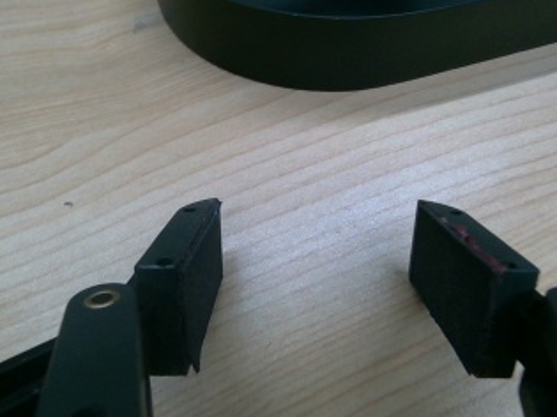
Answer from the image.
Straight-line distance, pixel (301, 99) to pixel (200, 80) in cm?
3.9 cm
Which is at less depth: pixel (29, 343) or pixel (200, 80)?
pixel (29, 343)
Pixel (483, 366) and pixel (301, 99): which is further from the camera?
pixel (301, 99)
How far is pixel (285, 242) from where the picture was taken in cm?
11.3 cm
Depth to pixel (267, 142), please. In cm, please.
13.1 cm
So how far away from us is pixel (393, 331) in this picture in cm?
10.0 cm
